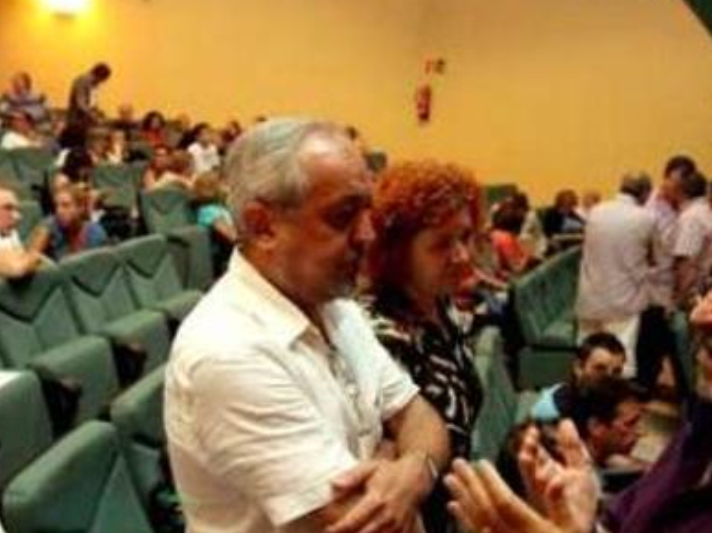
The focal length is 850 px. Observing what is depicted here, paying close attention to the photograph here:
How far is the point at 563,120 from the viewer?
10464mm

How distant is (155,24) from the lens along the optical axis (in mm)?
11450

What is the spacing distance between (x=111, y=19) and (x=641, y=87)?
6813mm

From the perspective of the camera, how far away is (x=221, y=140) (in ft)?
31.9

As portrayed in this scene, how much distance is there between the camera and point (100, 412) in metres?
2.72

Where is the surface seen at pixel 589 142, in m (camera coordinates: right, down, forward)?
(2.68, -1.42, 10.30)

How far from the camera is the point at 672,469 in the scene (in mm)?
1186

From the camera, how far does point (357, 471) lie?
44.5 inches

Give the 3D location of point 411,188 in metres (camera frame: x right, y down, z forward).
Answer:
(0.11, -0.16, 1.77)

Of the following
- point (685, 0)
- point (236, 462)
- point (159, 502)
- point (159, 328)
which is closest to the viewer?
point (236, 462)

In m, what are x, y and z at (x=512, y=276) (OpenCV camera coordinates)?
(1.06, 0.08, 5.97)

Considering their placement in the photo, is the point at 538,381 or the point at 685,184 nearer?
the point at 538,381

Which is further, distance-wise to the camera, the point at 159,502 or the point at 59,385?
the point at 59,385

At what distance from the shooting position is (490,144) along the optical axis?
10879mm

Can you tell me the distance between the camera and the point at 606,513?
1.41 meters

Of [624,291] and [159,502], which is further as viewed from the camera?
[624,291]

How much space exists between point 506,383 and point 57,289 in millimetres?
2061

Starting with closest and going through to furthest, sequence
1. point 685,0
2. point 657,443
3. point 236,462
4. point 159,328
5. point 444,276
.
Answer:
point 236,462 → point 444,276 → point 159,328 → point 657,443 → point 685,0

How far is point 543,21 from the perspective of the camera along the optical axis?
34.1 feet

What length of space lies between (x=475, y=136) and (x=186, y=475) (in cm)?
1006

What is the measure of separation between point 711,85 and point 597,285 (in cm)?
559

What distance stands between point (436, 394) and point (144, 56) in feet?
35.3

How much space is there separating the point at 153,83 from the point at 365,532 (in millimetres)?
11217
